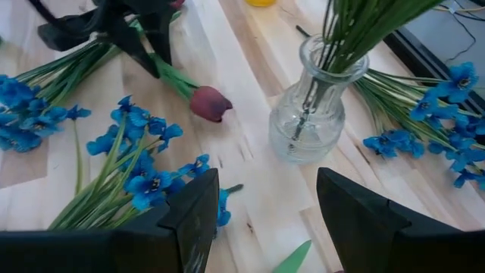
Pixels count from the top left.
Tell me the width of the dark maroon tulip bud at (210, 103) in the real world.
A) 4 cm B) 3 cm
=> A
